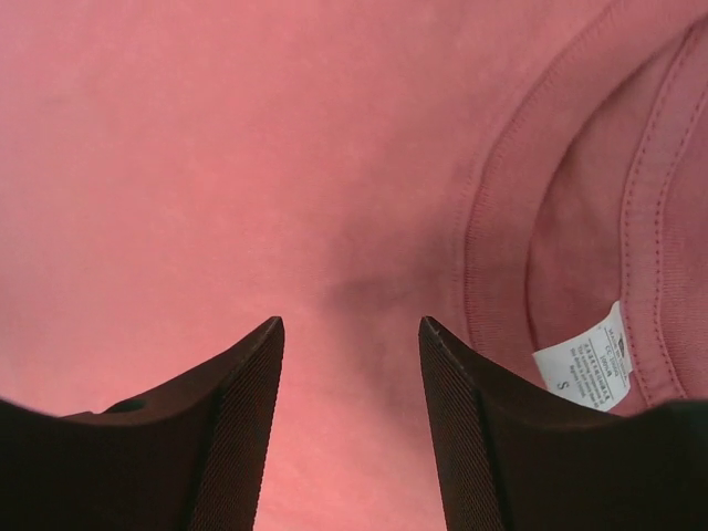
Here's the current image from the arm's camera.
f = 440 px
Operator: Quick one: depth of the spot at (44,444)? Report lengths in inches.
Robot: approximately 1.6in
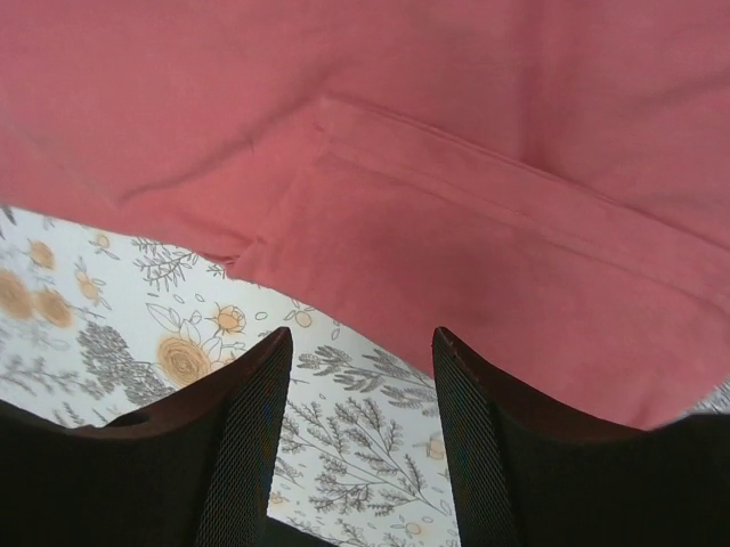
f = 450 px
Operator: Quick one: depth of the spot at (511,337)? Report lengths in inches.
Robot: approximately 7.4in
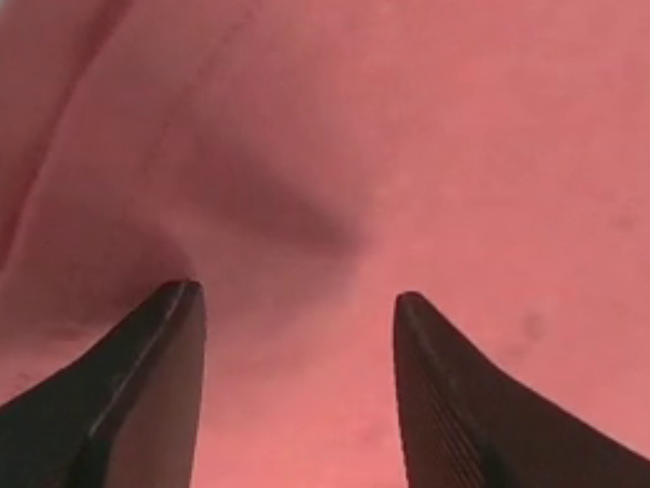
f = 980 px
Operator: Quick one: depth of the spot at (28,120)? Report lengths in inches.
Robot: approximately 5.0in
